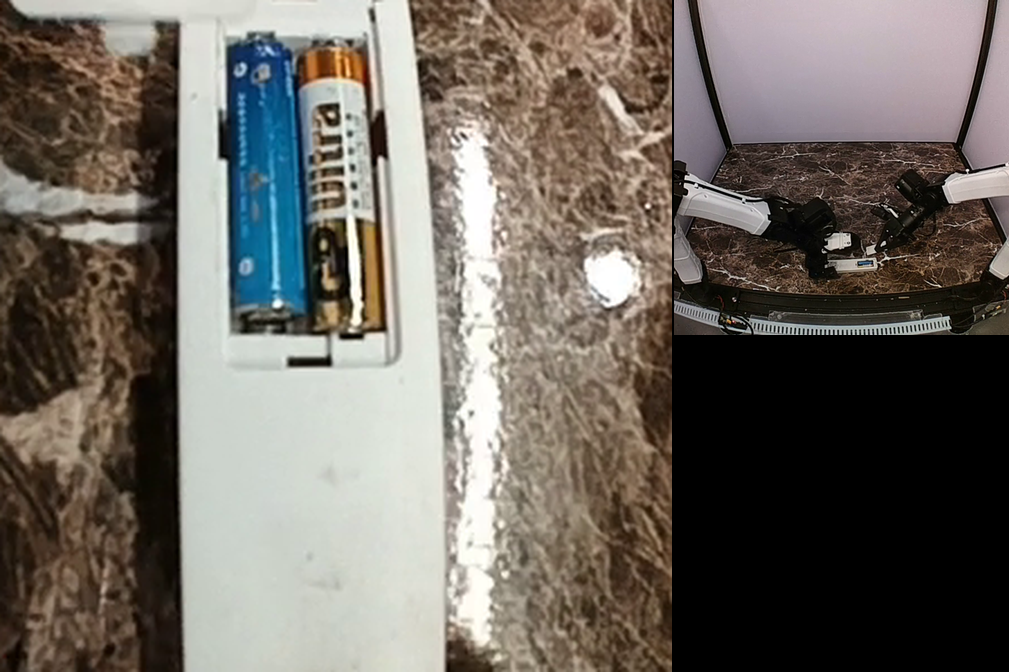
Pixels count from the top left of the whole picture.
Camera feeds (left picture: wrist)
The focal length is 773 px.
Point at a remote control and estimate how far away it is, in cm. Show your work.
Position in the image: (311, 524)
Opposite edges: (180, 459), (443, 455)
Span in the image = √((443 - 180)² + (459 - 455)²) = 263 px
Physical span ≈ 3.4 cm
Distance = focal length × physical span / span in the image = 773 × 3.4 / 263 = 10.0 cm
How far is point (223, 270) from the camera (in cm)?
10.2
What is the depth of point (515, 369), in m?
0.122
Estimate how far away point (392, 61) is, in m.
0.106
